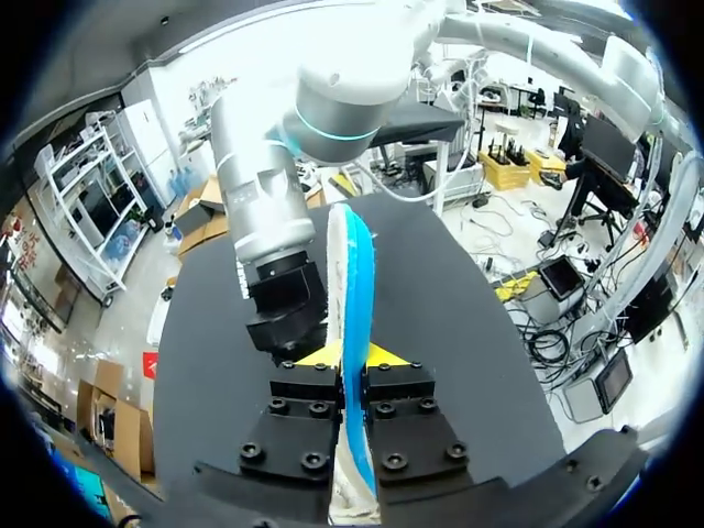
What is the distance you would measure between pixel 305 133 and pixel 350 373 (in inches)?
8.78

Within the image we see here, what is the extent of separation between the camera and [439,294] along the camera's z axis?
0.367 m

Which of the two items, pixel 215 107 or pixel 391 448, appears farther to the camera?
pixel 215 107

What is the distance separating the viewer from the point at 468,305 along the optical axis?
342 millimetres

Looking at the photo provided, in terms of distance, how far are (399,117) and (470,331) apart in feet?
3.946

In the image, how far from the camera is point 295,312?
0.667 ft

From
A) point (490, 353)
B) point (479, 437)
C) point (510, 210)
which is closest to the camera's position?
point (479, 437)

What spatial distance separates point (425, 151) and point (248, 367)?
2.058m

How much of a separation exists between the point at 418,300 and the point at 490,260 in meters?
1.122

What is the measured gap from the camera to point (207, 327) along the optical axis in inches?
15.17

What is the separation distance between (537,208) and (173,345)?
2.486 metres

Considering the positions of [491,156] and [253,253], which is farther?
[491,156]

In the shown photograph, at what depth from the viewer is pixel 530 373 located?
0.791 feet

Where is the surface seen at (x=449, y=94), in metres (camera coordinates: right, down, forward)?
(0.723, -1.254, 1.337)

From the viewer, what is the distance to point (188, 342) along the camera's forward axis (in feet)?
1.197

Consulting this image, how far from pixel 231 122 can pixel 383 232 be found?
35.7cm

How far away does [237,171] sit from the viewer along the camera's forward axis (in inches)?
8.48

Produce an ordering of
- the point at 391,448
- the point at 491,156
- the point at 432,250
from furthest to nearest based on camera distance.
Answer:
the point at 491,156 → the point at 432,250 → the point at 391,448

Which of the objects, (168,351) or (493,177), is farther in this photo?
(493,177)

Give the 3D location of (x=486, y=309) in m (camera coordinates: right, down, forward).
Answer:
(0.216, 0.083, 0.330)

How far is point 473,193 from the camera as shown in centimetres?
166.4

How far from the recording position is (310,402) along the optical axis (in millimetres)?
71

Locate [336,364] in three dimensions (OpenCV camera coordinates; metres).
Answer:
(-0.008, 0.045, 0.090)
